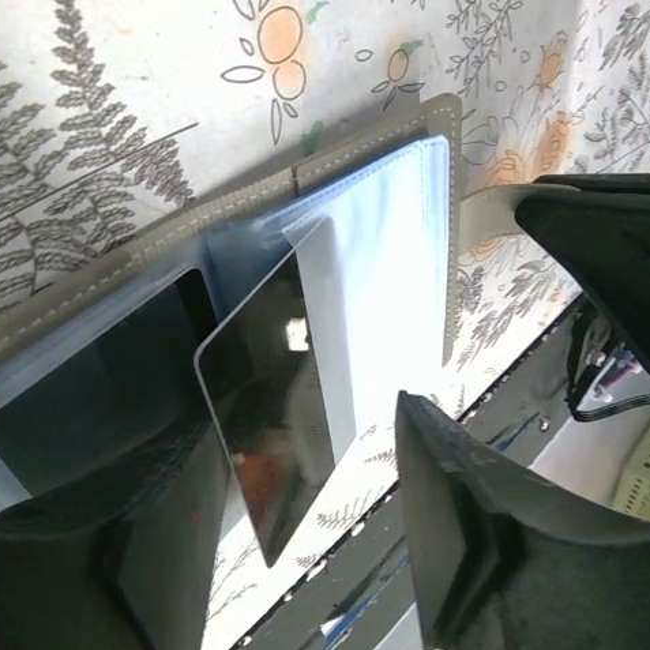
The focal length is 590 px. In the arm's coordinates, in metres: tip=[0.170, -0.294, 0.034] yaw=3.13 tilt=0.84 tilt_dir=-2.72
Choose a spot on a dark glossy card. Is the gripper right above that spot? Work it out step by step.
Dark glossy card: pixel (269, 410)
Going straight down, the gripper lands at: (288, 389)
Offset right in the image ≈ -0.008 m
Offset up in the image ≈ -0.002 m
Image right, in the arm's axes = (cos(yaw), sin(yaw)) = (cos(3.13), sin(3.13)) = (-1.000, 0.012)
Image up, in the arm's axes = (-sin(yaw), cos(yaw)) = (-0.012, -1.000)
Move = offset right * image right + offset up * image up = -0.008 * (-1.000, 0.012) + (-0.002) * (-0.012, -1.000) = (0.008, 0.002) m
Target = tip + move = (0.170, -0.294) + (0.008, 0.002) = (0.178, -0.292) m
Distance to move = sqrt(0.008^2 + 0.002^2) = 0.008 m
Lined up (within 0.02 m)? 0.008 < 0.02, so yes
